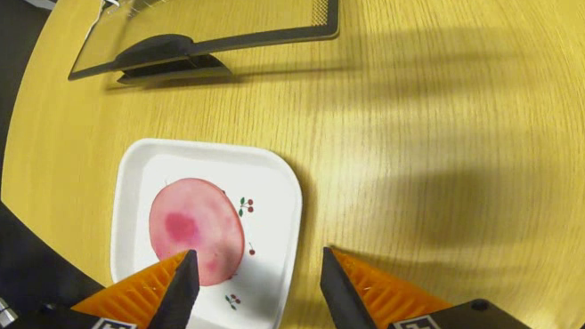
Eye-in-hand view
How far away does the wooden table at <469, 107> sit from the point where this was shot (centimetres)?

14.2

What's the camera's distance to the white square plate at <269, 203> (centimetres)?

17.9

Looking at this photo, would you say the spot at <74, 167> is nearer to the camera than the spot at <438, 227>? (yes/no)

No

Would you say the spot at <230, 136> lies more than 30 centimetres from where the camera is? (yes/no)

No

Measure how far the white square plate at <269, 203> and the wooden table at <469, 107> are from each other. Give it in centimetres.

13.7

